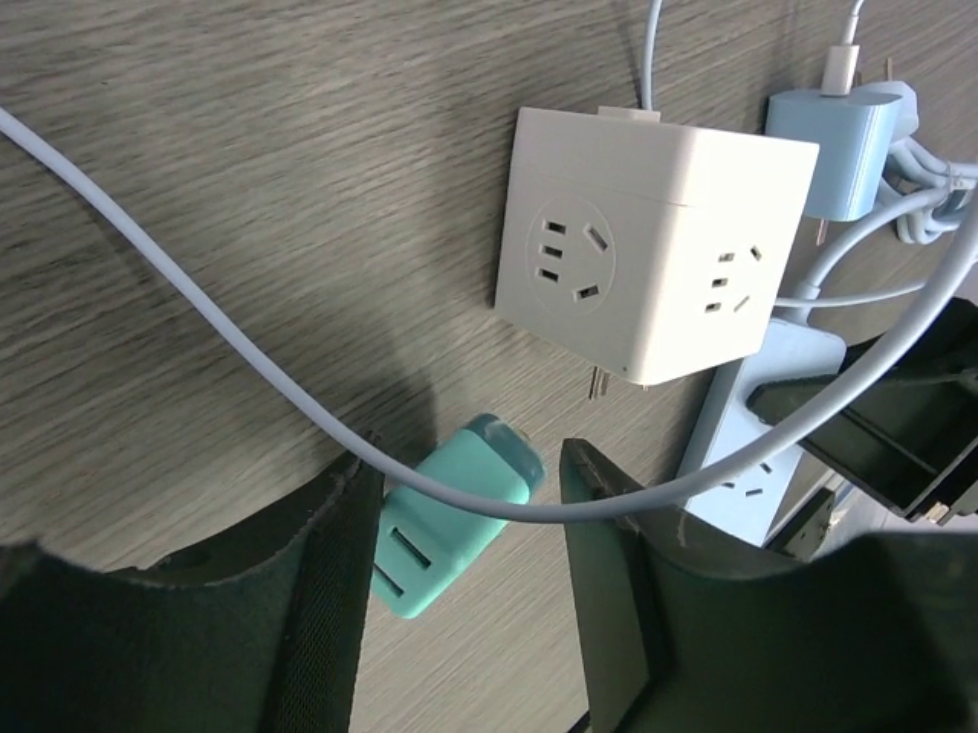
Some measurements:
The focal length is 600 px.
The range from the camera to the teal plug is 143 mm.
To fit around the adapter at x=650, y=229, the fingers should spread 78 mm.
